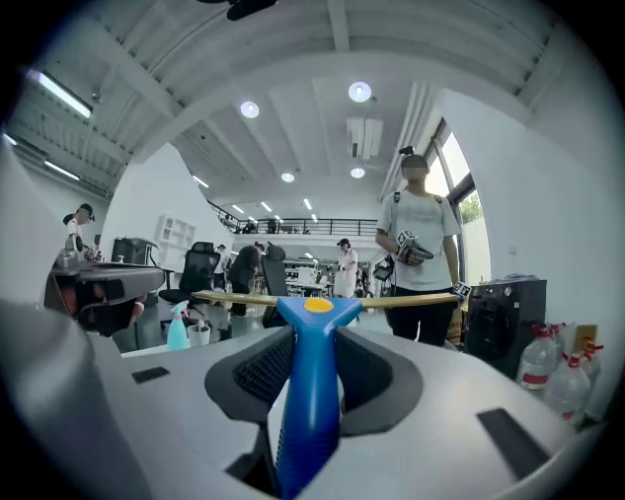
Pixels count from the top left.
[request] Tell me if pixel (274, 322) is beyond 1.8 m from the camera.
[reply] no
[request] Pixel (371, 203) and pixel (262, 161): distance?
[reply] Just about 5.45 m.
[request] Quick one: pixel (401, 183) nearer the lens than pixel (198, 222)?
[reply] no
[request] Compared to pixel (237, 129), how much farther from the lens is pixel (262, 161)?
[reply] Estimated 1.79 m.
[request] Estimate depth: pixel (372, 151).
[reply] I'd say 4.42 m.
